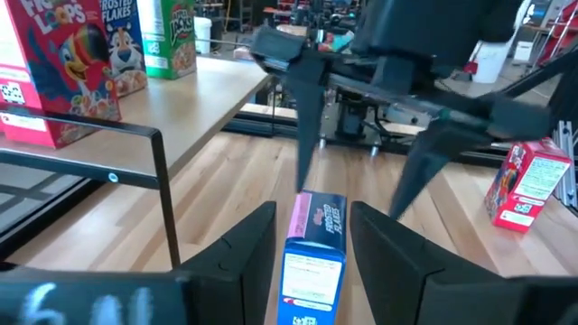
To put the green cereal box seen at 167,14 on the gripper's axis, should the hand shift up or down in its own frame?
It's up in the gripper's frame.
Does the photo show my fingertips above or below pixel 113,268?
The fingertips appear above pixel 113,268 in the photo.
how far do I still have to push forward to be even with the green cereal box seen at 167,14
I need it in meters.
0.318 meters or so.
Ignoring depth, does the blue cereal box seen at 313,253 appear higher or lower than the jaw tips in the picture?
In the picture, the blue cereal box seen at 313,253 appears lower than the jaw tips.
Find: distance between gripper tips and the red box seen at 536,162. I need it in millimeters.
The red box seen at 536,162 is 400 millimeters away.
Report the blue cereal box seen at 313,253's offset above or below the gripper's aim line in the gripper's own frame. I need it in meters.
It's 0.060 meters down.
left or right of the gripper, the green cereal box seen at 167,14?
Left, judging by the image.
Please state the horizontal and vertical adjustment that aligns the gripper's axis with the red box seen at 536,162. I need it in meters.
It's 0.303 meters right and 0.068 meters down.
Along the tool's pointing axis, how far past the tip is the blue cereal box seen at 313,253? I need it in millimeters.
About 58 millimeters.
